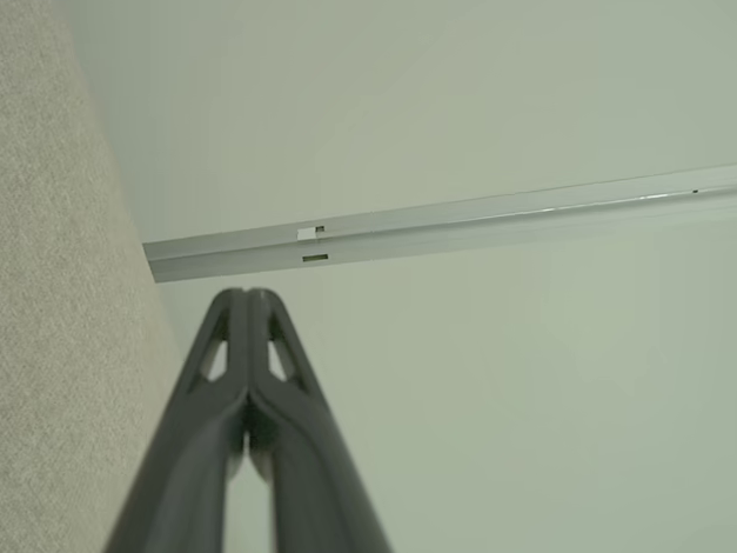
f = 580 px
camera to the point at (362, 427) distance pls
a: 97.8 cm b: 210.8 cm c: 21.1 cm d: 45.4 cm
Answer:
a
what is distance of the point at (274, 71) to the camera
a: 15.1 cm b: 40.0 cm c: 24.5 cm d: 65.1 cm
Answer:
d
Determine whether the point at (672, 120) is positioned farther from the camera than the point at (615, 434).
a: Yes b: No
Answer:
b
Find the real distance, not the image one, between the point at (395, 102) and the point at (672, 120).
a: 30.8 cm b: 16.7 cm
Answer:
a
The point at (11, 10) and the point at (511, 26): which is further from the camera?
a: the point at (511, 26) b: the point at (11, 10)
Answer:
a
